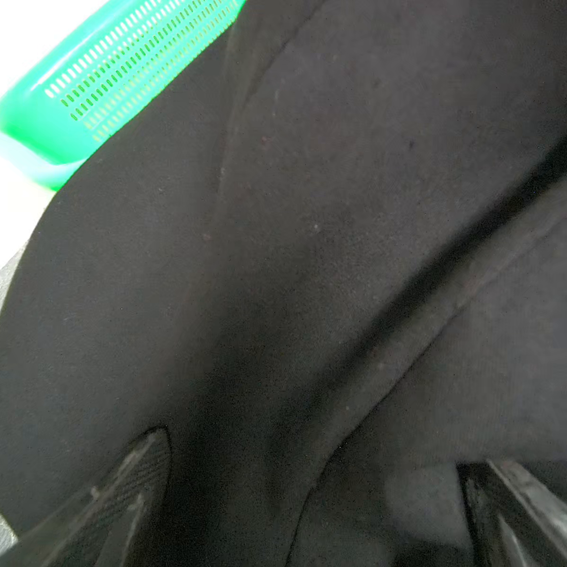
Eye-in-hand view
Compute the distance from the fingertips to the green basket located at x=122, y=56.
Approximately 16.5in
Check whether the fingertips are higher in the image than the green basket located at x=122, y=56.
No
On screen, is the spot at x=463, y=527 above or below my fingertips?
Below
